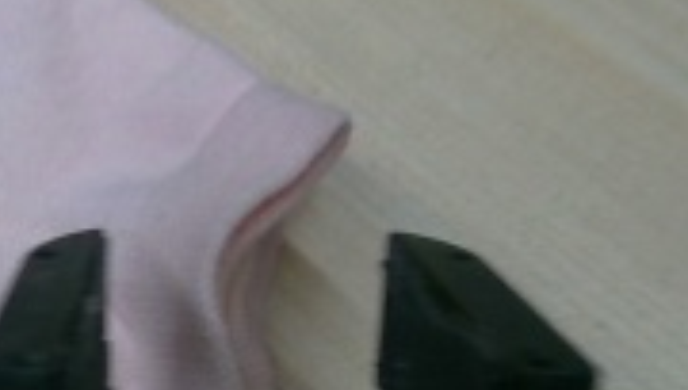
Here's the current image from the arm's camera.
> Can you tell how far the table at <663, 1> is from the camera? Roughly is fine.
The depth is 17 cm.
> Now find how far the spot at <338, 36> is from the spot at <628, 334>. Roughly is fine.
It's about 7 cm.
> Guess how far the spot at <559, 59> is from the lens. Roughly is fine.
16 cm from the camera.
> Quick one: the spot at <143, 120> or the spot at <338, 36>, which is farther out from the camera?
The spot at <338, 36>, by depth.
> How far are the spot at <609, 242> and the table at <663, 1> from each other? Roughly is fine.
I get 5 cm.
> Measure the spot at <250, 200> to the spot at <559, 59>, straight line. Roughly is fine.
The distance is about 7 cm.
> between the spot at <628, 334> and the spot at <193, 242> which is further from camera
That would be the spot at <628, 334>.
